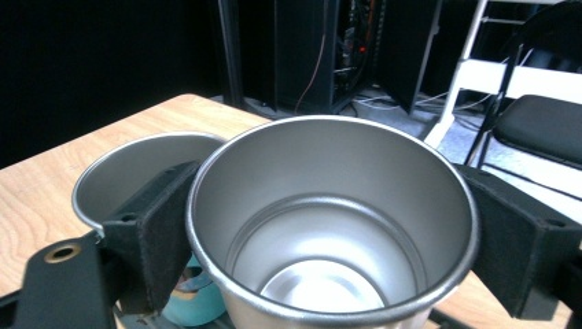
Prompt: Which one is deeper in the image, pixel (236, 100) or pixel (18, 244)? Reply in plain English.
Response: Pixel (236, 100) is farther.

Prompt: Of the two, pixel (345, 111) and pixel (286, 22), which one is farther back? Reply in plain English.
Response: Pixel (345, 111), by depth.

Prompt: How far is pixel (563, 177) from where the picture was taken? Reply in plain English.
Response: Roughly 1.31 metres from the viewpoint.

Prompt: Estimate the camera's range to pixel (474, 96). Reply in plain English.
Response: Around 1.81 metres.

Prompt: Calculate the distance from pixel (286, 22) to pixel (18, 244). Reply in plain English.
Response: It comes to 1.34 metres.

Prompt: Distance from pixel (563, 177) to pixel (474, 96)? Reply in plain English.
Response: 0.69 metres

